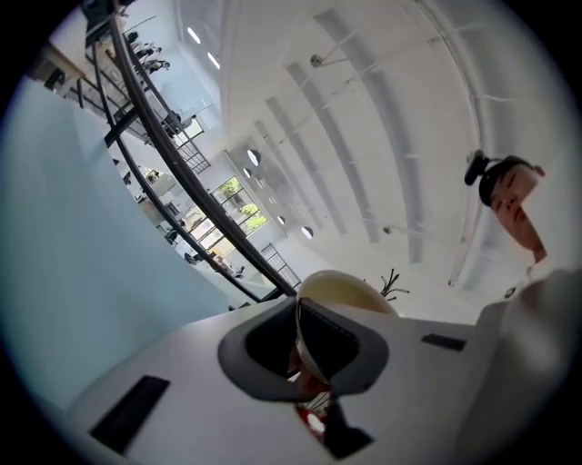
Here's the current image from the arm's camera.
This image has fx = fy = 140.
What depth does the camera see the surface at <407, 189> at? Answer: 212.6 centimeters
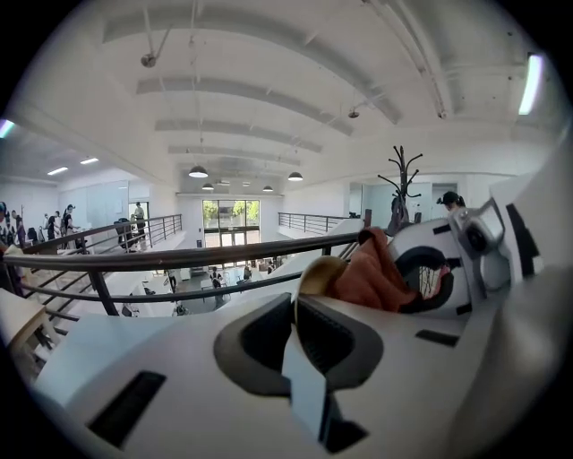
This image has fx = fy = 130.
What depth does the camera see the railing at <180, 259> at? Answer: 51.0 centimeters
